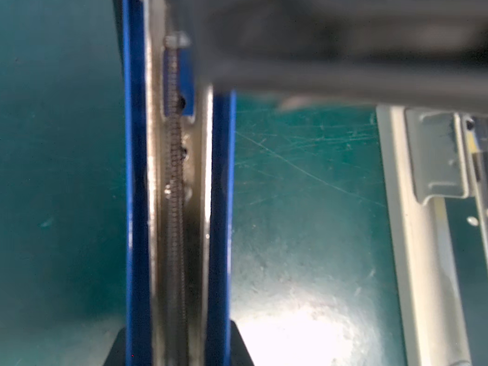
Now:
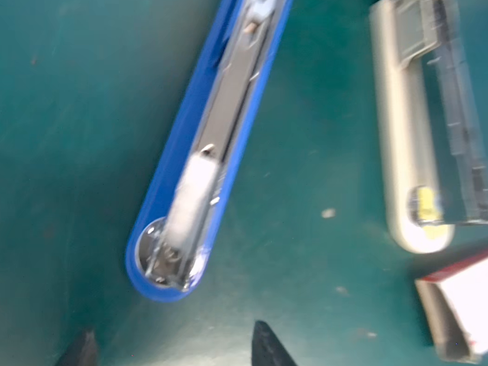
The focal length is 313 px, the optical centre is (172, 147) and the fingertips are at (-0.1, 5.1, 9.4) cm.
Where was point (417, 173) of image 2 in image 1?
[449, 349]
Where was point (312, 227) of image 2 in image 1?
out of view
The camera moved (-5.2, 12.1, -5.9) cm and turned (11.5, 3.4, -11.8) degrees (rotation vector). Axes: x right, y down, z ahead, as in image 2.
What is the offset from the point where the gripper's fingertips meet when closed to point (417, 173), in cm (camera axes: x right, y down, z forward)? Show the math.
Same point in image 1: (449, 349)
Lens distortion: small
With the camera's turn undone = (449, 349) rotated by (-11.5, -3.4, 11.8) degrees = (406, 501)
Shift in y = 501 - 173 = 328 px
Pixels from centre = 501 - 147 = 354 px
Depth = (focal length × move down - pixels from centre × move ahead) / shift = (313 × 12.1 - 354 × (-5.9)) / 328 = (3787.3 - (-2088.6)) / 328 = 5875.9 / 328 = 17.9 cm
Right of the camera = (x - centre x) × depth / focal length = (417 - 172) × 17.9 / 313 = 14.0 cm
Down from the camera = (y - centre y) × depth / focal length = (173 - 147) × 17.9 / 313 = 1.5 cm
Offset = (right, down, depth) - fingertips = (14.0, 1.5, 17.9) - (-0.1, 5.1, 9.4) = (14.1, -3.6, 8.5) cm
Between the fingers? no
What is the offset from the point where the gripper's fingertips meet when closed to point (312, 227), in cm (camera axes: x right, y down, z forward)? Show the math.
Same point in image 1: out of view, so can't triangulate
Depth ≈ 16.6 cm
Right of the camera ≈ 7.4 cm
Down from the camera ≈ 4.0 cm
Offset = (right, down, depth) - fingertips = (7.4, 4.0, 16.6) - (-0.1, 5.1, 9.4) = (7.5, -1.1, 7.2) cm
Between the fingers? no
